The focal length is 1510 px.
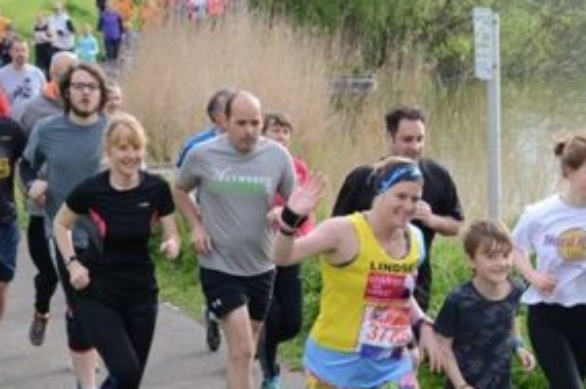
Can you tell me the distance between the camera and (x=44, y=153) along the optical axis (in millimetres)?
8907

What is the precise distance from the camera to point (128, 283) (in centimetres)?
770

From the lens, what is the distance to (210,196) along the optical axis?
8.08 m

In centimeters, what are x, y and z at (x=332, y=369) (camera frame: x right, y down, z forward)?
(16, 72, 623)

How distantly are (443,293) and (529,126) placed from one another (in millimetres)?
12163

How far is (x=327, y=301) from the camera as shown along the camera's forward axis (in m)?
6.27

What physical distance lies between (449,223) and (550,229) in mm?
964

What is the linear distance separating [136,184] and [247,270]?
0.80 m

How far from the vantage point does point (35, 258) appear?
10045 millimetres

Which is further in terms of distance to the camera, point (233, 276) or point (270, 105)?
point (270, 105)

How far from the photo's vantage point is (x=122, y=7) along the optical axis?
3747 cm

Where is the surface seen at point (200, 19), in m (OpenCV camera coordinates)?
(-1.40, -2.66, 23.27)

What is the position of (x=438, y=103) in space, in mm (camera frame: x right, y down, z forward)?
(2124, -1318, 21931)

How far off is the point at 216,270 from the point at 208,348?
2750mm

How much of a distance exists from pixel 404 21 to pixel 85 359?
2293 cm

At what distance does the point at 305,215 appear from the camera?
5.91 meters

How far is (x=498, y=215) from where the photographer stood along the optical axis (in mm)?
11174

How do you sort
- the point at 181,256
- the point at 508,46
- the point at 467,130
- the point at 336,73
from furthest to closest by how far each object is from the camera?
the point at 508,46, the point at 336,73, the point at 467,130, the point at 181,256

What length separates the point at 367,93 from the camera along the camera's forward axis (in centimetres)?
1974

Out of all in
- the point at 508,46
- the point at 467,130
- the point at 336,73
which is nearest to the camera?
the point at 467,130

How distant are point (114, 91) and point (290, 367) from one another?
2.21m

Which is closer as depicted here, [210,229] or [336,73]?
[210,229]
